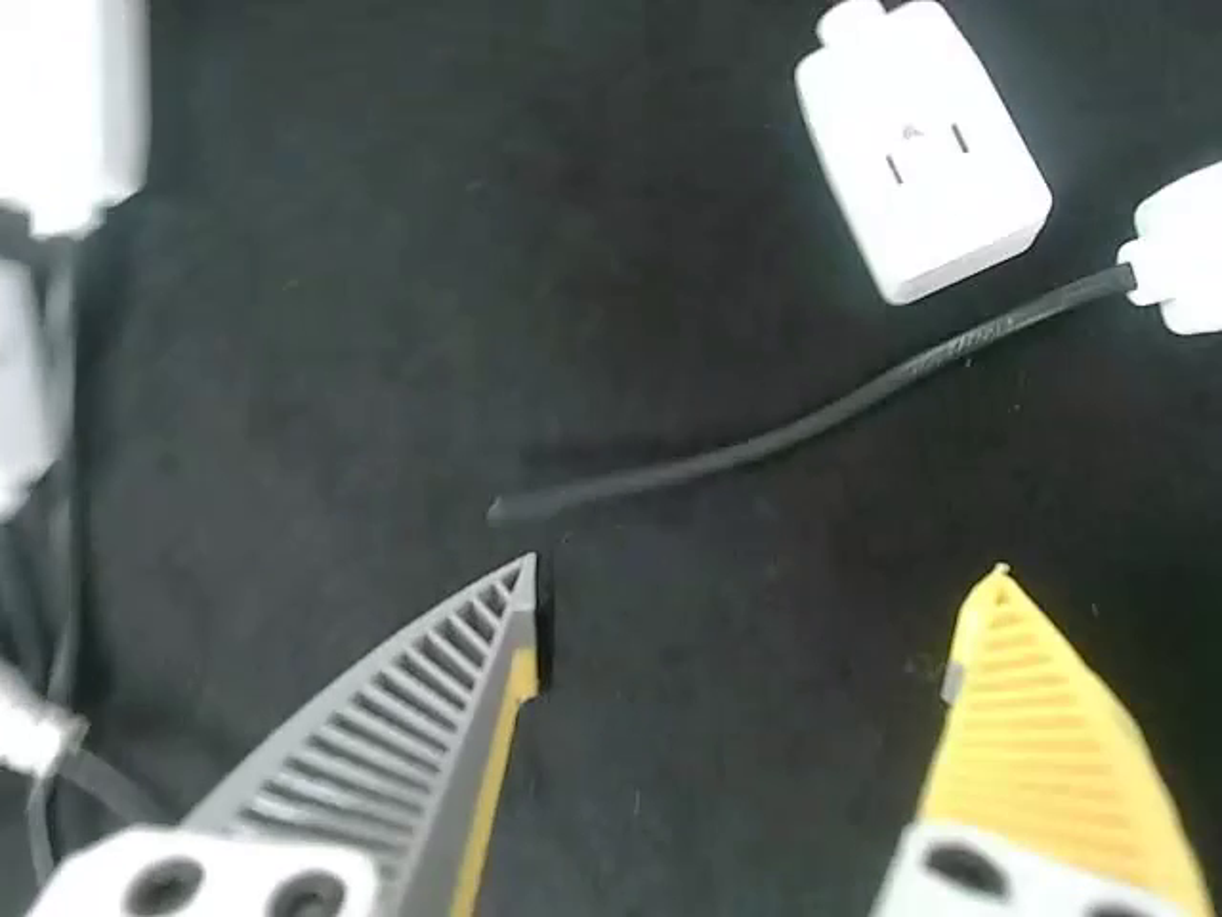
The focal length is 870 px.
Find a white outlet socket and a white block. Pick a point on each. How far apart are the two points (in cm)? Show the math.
White outlet socket: at (921, 151), depth ≈ 16.2 cm
White block: at (1188, 247), depth ≈ 15.8 cm
Difference across the image ≈ 5.1 cm
Depth difference = 16.2 - 15.8 = 0.4 cm
Total distance = √(difference across the image² + depth difference²) = √(5.1² + 0.4²) = 5.1 cm
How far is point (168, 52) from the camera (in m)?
0.208
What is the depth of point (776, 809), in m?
0.185
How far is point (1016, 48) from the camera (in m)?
0.178
